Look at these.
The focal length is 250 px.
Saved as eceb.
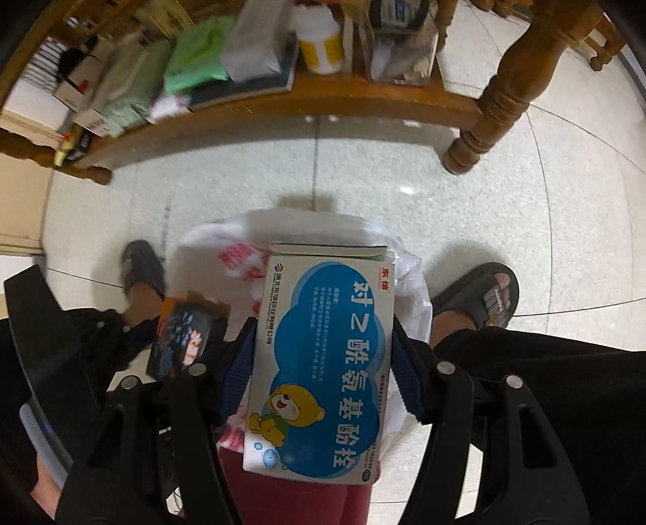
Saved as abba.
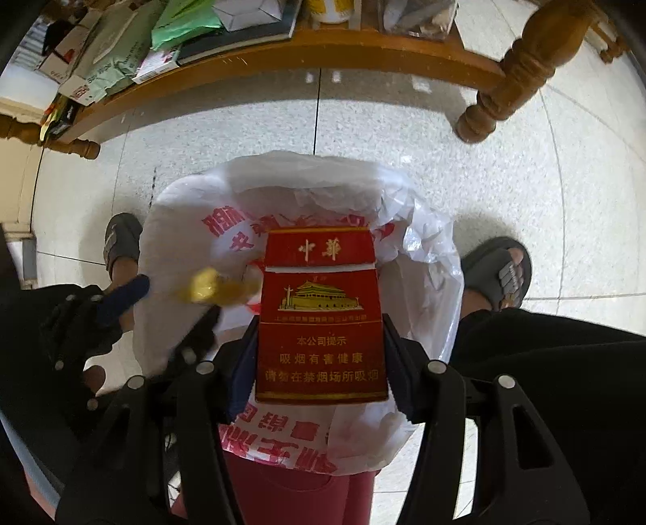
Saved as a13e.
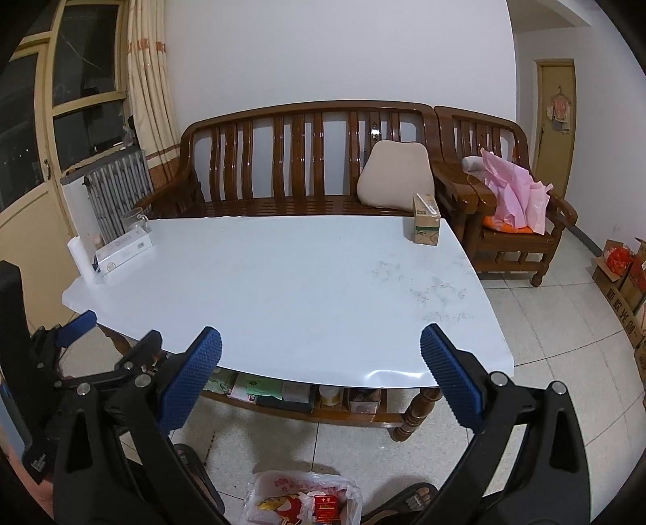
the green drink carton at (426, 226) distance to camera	19.6 in
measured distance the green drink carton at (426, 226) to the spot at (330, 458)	27.3 in
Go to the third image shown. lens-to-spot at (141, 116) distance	41.0 in
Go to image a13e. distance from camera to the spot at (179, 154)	55.6 in
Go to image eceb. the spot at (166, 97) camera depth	10.3 in
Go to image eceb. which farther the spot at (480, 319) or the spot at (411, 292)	the spot at (480, 319)
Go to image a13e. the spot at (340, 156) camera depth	57.1 in
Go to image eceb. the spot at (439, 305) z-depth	13.6 in
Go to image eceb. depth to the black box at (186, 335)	6.2 in
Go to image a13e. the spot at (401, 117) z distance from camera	50.2 in
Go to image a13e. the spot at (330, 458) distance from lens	22.2 in
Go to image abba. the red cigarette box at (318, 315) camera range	4.2 in
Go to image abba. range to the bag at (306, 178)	5.3 in
